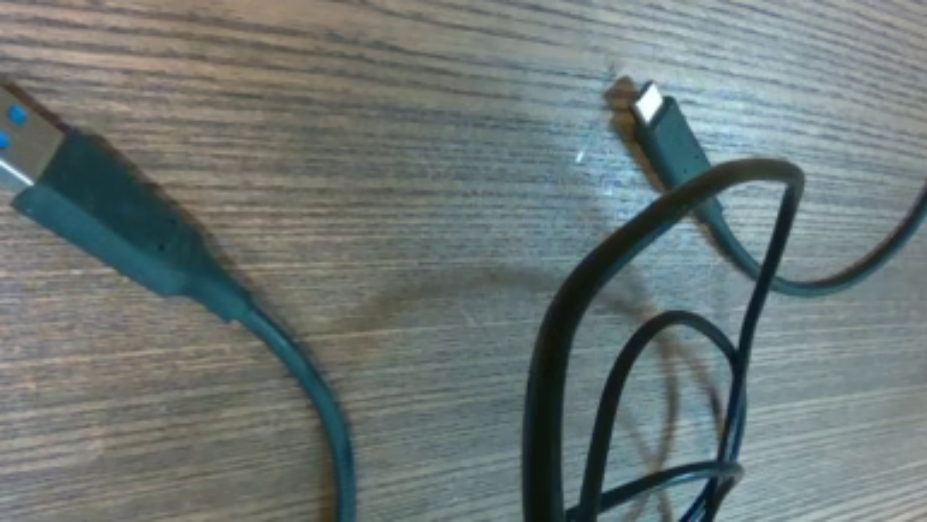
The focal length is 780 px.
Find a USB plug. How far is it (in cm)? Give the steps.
Position in the image: (49, 164)
Edge pixels: (75, 243), (124, 165)
Size in pixels = √((124 − 75)² + (243 − 165)²) = 92 px
Real size ≈ 1.4 cm
Depth = focal length × real size / size in pixels = 780 × 1.4 / 92 = 11.9 cm
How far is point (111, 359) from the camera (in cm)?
13.4
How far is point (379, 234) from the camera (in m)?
0.154
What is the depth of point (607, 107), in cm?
17.6
